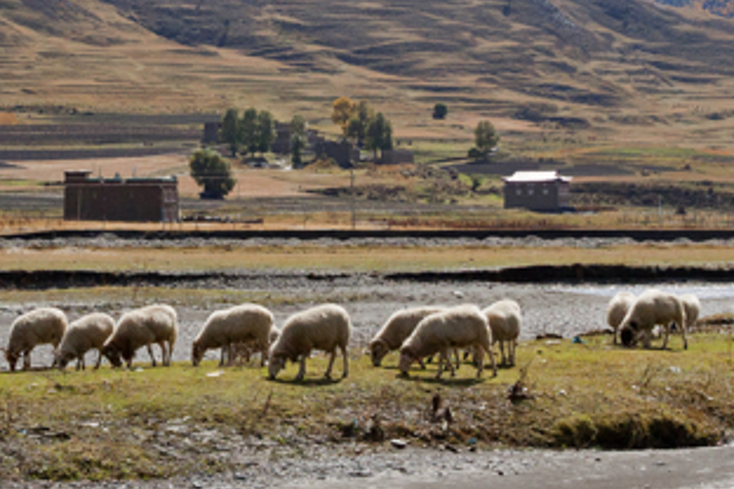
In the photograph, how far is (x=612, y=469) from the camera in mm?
21800

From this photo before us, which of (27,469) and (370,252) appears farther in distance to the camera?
(370,252)

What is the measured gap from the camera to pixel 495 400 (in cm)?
2409

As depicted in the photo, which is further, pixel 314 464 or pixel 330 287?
pixel 330 287

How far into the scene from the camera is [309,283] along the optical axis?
59814 mm

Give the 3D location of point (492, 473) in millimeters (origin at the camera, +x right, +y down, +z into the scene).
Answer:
(2055, 3746, 20973)

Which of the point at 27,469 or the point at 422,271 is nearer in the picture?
the point at 27,469

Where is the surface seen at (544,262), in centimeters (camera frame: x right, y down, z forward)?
(977, 98, 7076)

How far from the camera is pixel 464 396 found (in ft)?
79.4

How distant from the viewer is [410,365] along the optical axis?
26.0 m

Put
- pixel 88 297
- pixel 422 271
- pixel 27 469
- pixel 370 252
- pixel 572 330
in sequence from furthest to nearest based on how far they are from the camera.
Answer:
1. pixel 370 252
2. pixel 422 271
3. pixel 88 297
4. pixel 572 330
5. pixel 27 469

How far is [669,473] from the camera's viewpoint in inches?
854

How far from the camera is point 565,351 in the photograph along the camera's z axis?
3086 cm

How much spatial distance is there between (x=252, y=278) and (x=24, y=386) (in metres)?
37.3

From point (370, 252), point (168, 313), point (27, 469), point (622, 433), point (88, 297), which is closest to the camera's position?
point (27, 469)

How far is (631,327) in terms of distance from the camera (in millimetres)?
33067

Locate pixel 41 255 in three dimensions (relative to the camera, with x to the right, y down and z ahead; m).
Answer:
(-17.50, 0.58, 68.93)

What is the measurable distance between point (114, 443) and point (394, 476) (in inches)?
177

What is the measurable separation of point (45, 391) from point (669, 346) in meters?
16.8

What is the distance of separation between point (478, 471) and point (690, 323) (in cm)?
1880

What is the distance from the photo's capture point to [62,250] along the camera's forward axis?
7294cm

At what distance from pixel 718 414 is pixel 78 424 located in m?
12.6

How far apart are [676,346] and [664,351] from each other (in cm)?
158
